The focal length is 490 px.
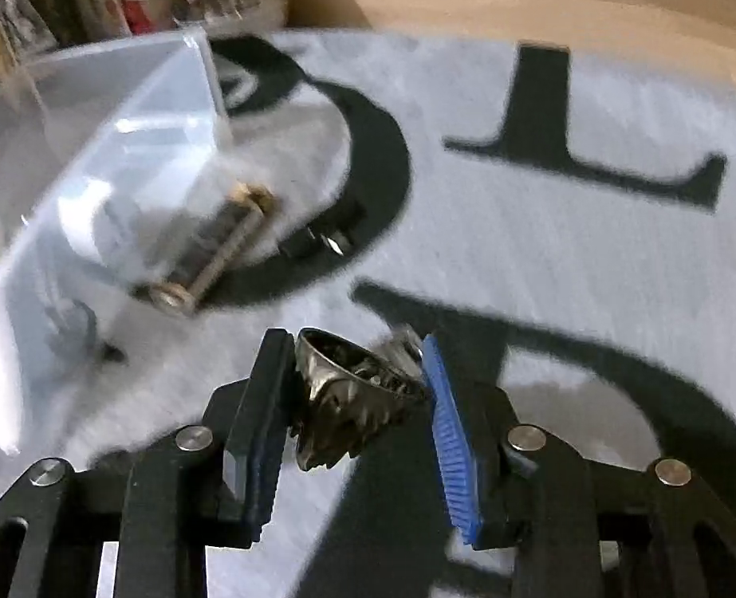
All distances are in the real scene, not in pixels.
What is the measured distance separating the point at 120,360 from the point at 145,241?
0.214 ft

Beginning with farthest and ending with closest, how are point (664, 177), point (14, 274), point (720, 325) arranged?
point (664, 177) → point (720, 325) → point (14, 274)

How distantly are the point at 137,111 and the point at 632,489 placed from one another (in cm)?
23.6

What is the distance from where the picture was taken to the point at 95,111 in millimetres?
289

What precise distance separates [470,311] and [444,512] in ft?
0.279

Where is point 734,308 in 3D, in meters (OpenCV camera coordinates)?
(0.169, 0.011, 0.182)

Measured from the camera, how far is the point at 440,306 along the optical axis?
0.206 meters

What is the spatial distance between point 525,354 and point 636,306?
0.190 feet

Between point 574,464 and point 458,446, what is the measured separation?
0.068ft

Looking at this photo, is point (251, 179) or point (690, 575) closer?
point (690, 575)

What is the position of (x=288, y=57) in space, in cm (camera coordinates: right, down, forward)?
(-6.3, -18.8, 35.1)

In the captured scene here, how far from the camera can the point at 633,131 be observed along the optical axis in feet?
0.859

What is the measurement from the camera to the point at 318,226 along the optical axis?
9.27 inches

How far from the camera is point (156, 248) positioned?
0.241 meters

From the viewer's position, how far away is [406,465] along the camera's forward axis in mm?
166

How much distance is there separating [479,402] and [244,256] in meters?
0.167

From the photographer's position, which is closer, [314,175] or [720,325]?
[720,325]

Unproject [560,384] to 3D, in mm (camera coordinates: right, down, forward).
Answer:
(73, 34, 177)

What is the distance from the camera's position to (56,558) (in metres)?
0.054

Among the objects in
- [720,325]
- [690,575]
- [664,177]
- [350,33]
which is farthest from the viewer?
[350,33]

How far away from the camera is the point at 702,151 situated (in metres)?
0.243

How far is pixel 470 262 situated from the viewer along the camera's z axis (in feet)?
0.718

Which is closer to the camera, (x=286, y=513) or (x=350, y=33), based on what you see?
(x=286, y=513)
